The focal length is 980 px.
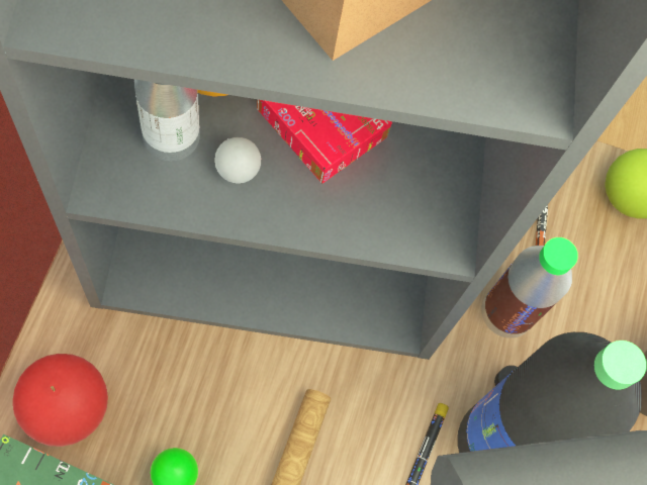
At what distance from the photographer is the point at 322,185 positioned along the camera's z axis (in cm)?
76.4

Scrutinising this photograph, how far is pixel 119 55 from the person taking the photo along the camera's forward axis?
0.530 metres

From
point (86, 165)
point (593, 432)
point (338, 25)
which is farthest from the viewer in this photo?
point (86, 165)

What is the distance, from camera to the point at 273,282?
97.1 centimetres

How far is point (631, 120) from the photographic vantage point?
6.387ft

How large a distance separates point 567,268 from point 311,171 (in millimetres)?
241

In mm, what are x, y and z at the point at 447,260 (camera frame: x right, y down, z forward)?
(95, 14, 751)

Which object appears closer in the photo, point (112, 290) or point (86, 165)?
point (86, 165)

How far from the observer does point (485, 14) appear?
1.845ft

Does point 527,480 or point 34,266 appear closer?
point 527,480

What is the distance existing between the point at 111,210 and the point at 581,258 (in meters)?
0.517

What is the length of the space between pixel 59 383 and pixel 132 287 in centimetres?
13.8

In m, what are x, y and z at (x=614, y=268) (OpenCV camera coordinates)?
(0.303, 0.027, 1.025)

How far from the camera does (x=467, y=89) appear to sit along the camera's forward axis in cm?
54.3

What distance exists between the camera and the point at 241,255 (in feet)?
3.210

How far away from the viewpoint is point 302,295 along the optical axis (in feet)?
3.179

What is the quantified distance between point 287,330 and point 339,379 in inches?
2.70

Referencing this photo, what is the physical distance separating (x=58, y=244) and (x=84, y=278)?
0.776m

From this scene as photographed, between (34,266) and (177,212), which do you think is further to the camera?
(34,266)

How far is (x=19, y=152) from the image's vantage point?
131.0 cm

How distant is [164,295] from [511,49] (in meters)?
0.504

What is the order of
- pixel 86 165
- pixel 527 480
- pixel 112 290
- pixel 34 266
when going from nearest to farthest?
pixel 527 480 < pixel 86 165 < pixel 112 290 < pixel 34 266

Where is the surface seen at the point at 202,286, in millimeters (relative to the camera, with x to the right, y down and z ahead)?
(-118, 43, 963)
